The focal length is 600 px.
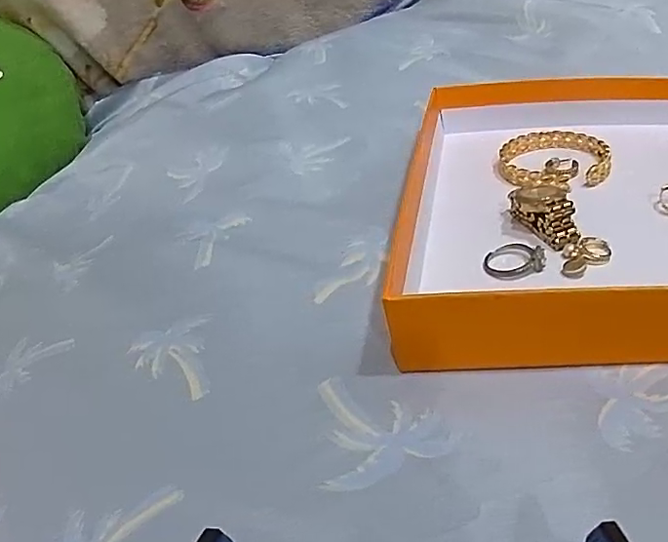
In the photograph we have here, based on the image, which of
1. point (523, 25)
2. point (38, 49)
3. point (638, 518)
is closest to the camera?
point (638, 518)

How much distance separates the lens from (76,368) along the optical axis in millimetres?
247

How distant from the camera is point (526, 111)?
1.085ft

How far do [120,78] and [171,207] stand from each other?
29.7 centimetres

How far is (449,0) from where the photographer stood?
461 mm

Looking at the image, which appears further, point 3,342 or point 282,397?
point 3,342

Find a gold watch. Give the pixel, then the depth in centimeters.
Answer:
[541,213], 23.9 centimeters

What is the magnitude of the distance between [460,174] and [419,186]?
51 mm

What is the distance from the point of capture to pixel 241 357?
224 mm

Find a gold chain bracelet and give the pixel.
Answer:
(554, 152)

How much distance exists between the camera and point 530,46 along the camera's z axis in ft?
1.31

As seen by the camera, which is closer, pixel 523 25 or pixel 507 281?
pixel 507 281

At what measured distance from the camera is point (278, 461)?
177 millimetres

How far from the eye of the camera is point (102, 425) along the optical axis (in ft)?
0.69

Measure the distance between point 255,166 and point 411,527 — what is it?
26.1 cm

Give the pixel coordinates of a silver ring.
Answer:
(512,260)

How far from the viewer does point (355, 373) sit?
0.660ft

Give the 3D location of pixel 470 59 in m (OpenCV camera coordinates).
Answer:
(0.094, -0.157, 0.412)

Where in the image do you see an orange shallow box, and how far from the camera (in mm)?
(659,324), 161 mm

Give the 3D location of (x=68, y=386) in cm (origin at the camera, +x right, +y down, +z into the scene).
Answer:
(-11.6, 4.5, 23.9)

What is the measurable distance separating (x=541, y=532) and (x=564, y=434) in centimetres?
3.4
